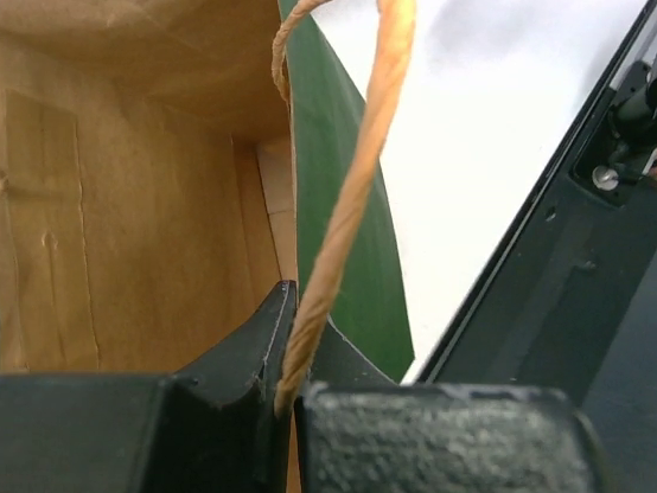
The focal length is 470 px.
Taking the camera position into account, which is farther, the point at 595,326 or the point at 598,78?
the point at 598,78

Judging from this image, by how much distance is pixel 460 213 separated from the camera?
50.1 centimetres

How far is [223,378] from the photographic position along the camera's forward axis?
0.250ft

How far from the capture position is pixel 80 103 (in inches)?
8.86

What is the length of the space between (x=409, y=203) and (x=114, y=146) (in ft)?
1.057

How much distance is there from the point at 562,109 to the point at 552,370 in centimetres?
30.4

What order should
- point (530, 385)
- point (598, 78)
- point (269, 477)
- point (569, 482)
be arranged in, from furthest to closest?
point (598, 78)
point (530, 385)
point (269, 477)
point (569, 482)

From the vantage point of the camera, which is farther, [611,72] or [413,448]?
[611,72]

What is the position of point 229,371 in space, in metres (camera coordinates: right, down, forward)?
(-0.017, 0.022, 0.080)

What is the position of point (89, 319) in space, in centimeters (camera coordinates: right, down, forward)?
(-11.3, 3.4, 21.5)

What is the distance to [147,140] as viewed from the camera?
271 millimetres

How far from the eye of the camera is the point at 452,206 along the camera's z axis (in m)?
0.502

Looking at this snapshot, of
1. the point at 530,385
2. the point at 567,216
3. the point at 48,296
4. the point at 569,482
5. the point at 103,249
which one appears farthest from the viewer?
the point at 567,216

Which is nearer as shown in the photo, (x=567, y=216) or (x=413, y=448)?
(x=413, y=448)

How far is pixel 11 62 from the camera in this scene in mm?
193

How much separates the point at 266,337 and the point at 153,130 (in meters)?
0.221

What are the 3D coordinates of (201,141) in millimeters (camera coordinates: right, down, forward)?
(-90, -74, 327)

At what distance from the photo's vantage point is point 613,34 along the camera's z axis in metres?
0.597

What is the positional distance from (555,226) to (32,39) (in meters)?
0.497

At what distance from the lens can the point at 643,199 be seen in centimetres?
53.8

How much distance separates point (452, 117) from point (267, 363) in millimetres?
501

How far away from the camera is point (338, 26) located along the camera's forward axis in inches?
21.43

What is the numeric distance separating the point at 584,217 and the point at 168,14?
0.480m
